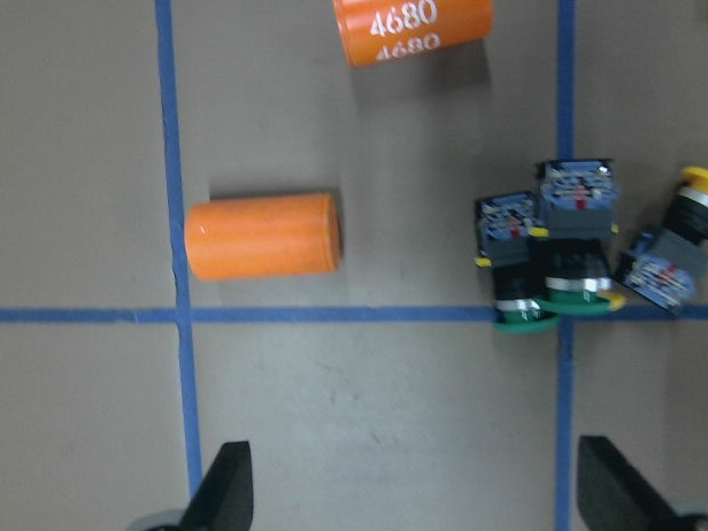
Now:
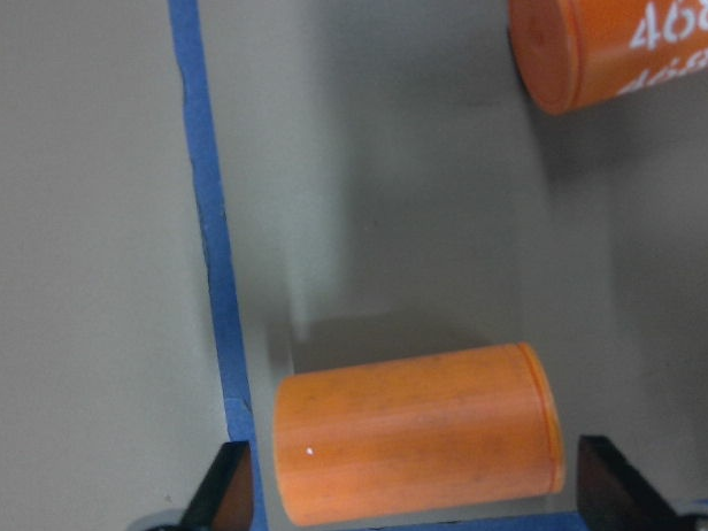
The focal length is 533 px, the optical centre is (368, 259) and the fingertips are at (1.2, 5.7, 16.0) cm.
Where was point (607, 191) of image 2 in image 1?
[390, 116]
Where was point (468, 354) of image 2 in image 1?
[294, 195]
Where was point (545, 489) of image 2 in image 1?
[320, 259]
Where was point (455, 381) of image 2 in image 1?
[284, 207]
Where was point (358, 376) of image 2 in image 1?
[236, 203]
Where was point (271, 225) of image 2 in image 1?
[203, 121]
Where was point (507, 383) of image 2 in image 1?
[307, 208]
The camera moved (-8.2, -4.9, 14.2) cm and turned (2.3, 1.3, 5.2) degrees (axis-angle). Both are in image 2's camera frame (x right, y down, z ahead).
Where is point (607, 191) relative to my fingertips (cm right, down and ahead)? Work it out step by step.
Same point in image 1: (390, 116)
Lens distortion: small
With the camera's turn undone = (390, 116) rotated by (-2.3, -1.3, -5.2) degrees = (366, 138)
Parallax in x = 366 − 607 = -241 px
Pixels from centre = 366 − 368 = -2 px
Depth = (focal length × move right − pixels from centre × move ahead) / parallax = (533 × (-8.2) − (-2) × 14.2) / (-241) = (-4370.6 − (-28.4)) / (-241) = -4342.2 / (-241) = 18.0 cm
Right of the camera = (x − centre x) × depth / focal length = (607 − 368) × 18.0 / 533 = 8.1 cm
Down from the camera = (y − centre y) × depth / focal length = (191 − 259) × 18.0 / 533 = -2.3 cm
From the fingertips = (right, down, depth) − fingertips = (8.1, -2.3, 18.0) − (1.2, 5.7, 16.0) = (6.9, -8.0, 2.0) cm
Between the fingers? no
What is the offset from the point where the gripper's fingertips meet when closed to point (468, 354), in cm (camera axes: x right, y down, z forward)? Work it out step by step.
Same point in image 1: (294, 195)
Lens distortion: small
With the camera's turn undone = (294, 195) rotated by (-2.3, -1.3, -5.2) degrees = (277, 224)
Parallax in x = 277 − 468 = -191 px
Pixels from centre = 277 − 368 = -91 px
Depth = (focal length × move right − pixels from centre × move ahead) / parallax = (533 × (-8.2) − (-91) × 14.2) / (-191) = (-4370.6 − (-1292.2)) / (-191) = -3078.4 / (-191) = 16.1 cm
Right of the camera = (x − centre x) × depth / focal length = (468 − 368) × 16.1 / 533 = 3.0 cm
Down from the camera = (y − centre y) × depth / focal length = (354 − 259) × 16.1 / 533 = 2.9 cm
From the fingertips = (right, down, depth) − fingertips = (3.0, 2.9, 16.1) − (1.2, 5.7, 16.0) = (1.8, -2.8, 0.1) cm
Between the fingers? no
